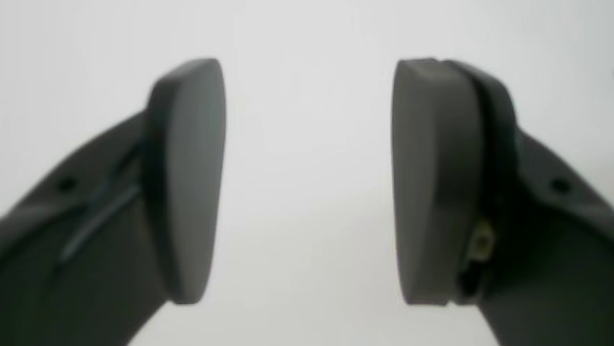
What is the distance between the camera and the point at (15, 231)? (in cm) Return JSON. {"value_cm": 7.3}
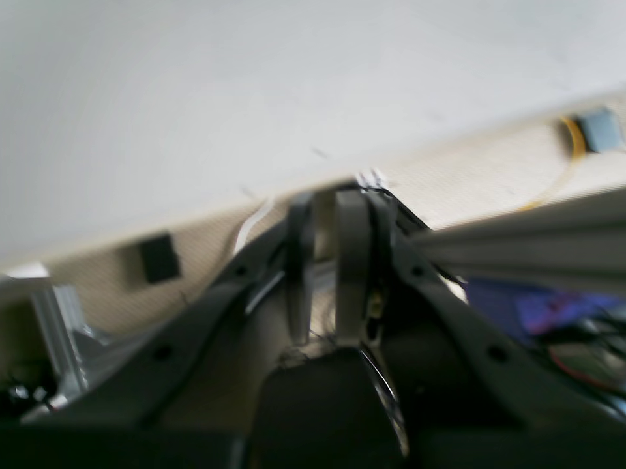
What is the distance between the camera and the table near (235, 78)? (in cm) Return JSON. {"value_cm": 16.6}
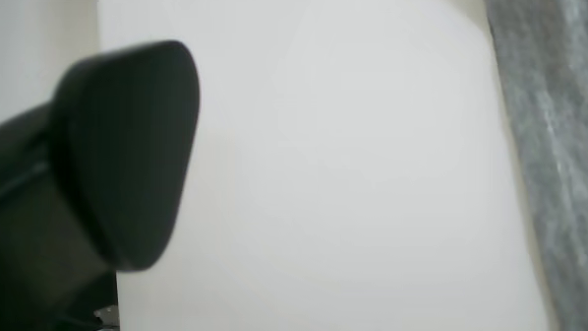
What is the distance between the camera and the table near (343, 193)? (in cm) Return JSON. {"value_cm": 31.0}
